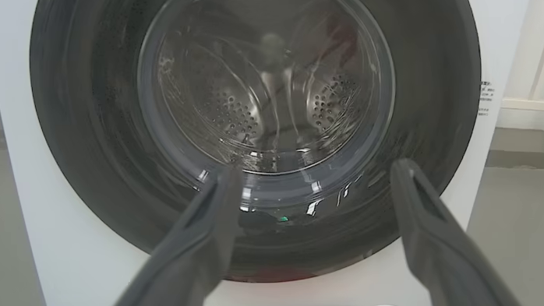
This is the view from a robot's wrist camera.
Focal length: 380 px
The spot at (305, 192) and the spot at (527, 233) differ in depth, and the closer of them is the spot at (305, 192).
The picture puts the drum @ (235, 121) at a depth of 20.3 inches.
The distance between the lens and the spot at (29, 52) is 17.3 inches.
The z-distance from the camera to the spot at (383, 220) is 19.2 inches.
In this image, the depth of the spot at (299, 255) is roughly 20.1 inches.
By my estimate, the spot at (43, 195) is 20.2 inches from the camera.
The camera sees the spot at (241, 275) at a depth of 20.4 inches.
